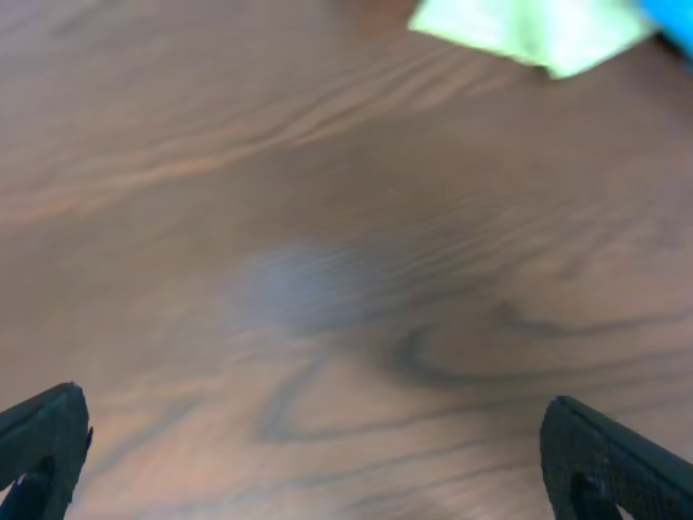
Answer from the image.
Between pixel (160, 364) and the lime-green cloth at (526, 26), the nearer to the camera turns out to be pixel (160, 364).
The depth of pixel (594, 416) is 85 mm.
Ranking pixel (156, 168) and pixel (334, 338) by depth, the farther comes out as pixel (156, 168).
Along the camera's viewing axis, pixel (237, 247) is 345 mm out.
Of pixel (594, 207) and pixel (117, 412), the one sitting further away is pixel (594, 207).
Pixel (237, 247) lies at a distance from the lime-green cloth at (526, 26) of about 317 mm.
In the real scene, pixel (160, 364) and pixel (334, 338) are separated by 118 mm, point to point.
